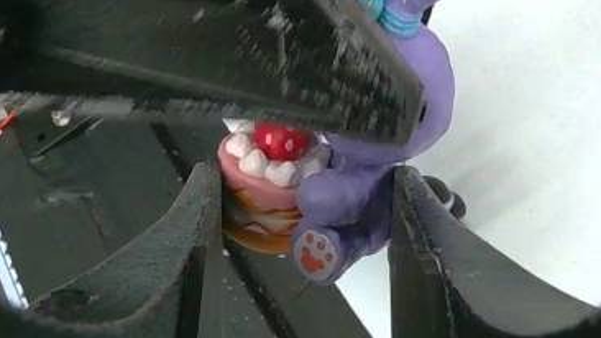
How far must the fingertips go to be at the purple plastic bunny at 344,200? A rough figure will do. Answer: 2 cm
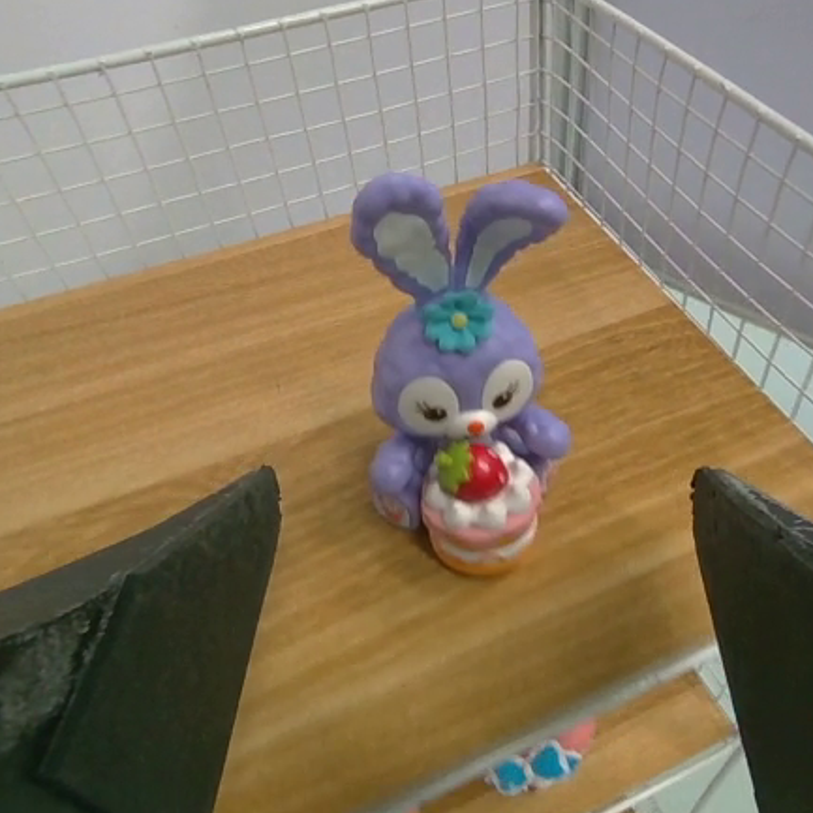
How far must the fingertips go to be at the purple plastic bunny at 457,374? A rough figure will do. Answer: 2 cm
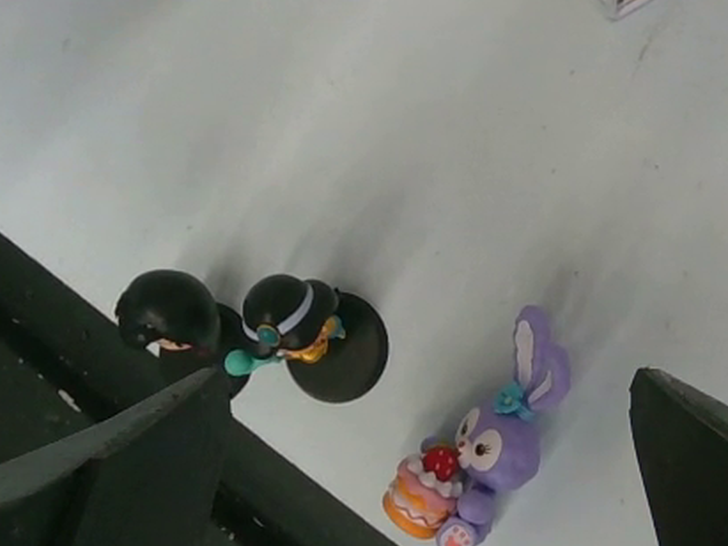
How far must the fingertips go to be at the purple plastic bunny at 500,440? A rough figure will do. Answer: 10 cm
